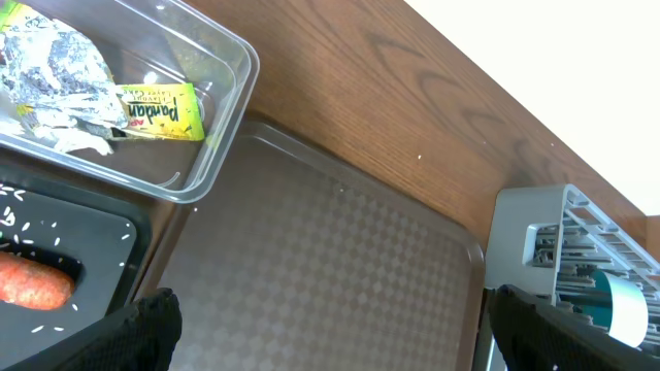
**In the real world, how wide is the yellow-green wrapper? Measure in millimetres. Digits only.**
60

**Could you work out the distance between the light blue cup at column 619, row 303 and the yellow-green wrapper at column 160, row 108? Measure in millimetres. Digits only.**
634

**How far does the camera sit from the yellow-green wrapper? Measure in millimetres. Digits only.**
297

